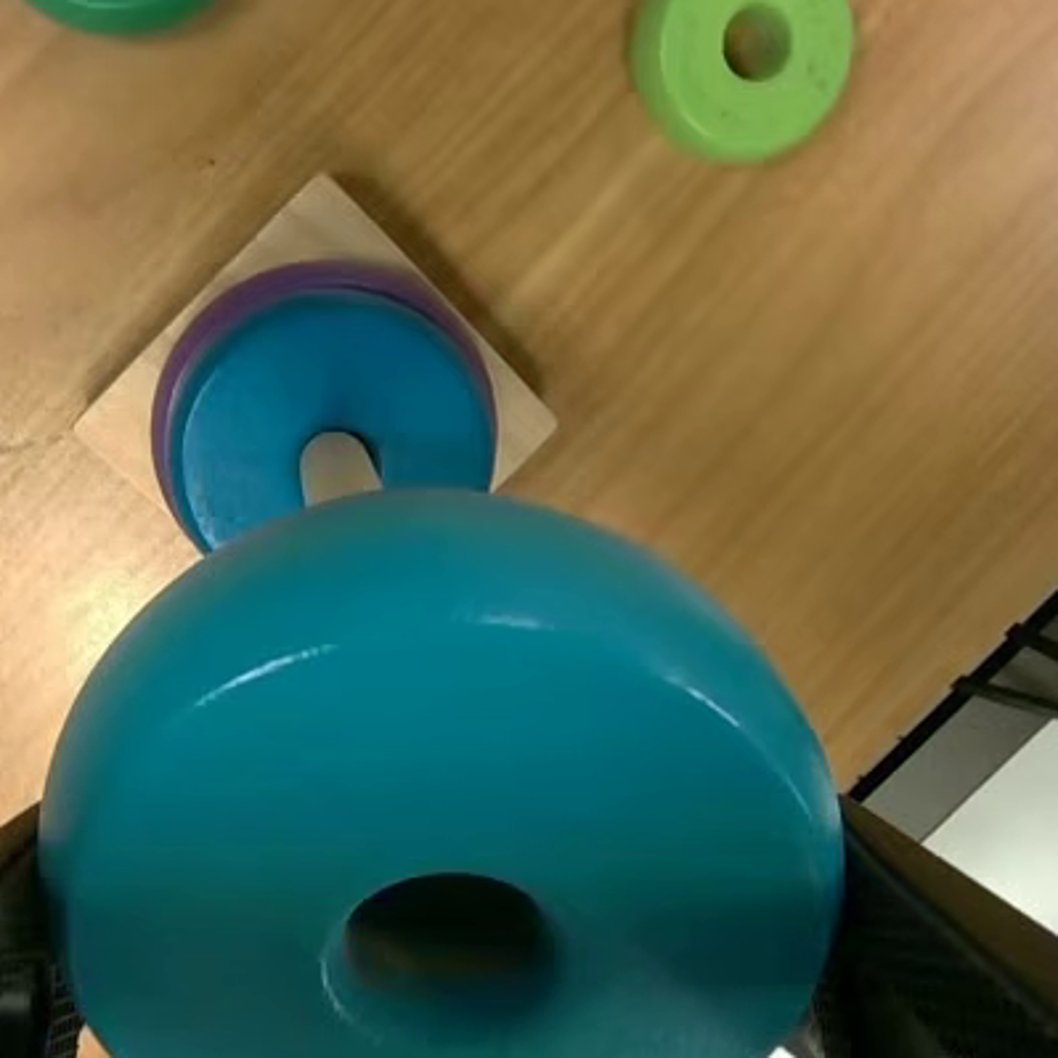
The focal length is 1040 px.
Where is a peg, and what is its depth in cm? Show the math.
Pixel: (340, 468)
Opposite edges: (301, 473), (370, 456)
Span in pixels = √((370 - 301)² + (473 - 456)²) = 71 px
Physical span ≈ 1.4 cm
Depth = focal length · physical span / span in pixels = 1040 · 1.4 / 71 = 20.5 cm
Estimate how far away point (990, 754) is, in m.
0.347
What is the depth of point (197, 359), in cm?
20.8
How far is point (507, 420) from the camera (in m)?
0.257
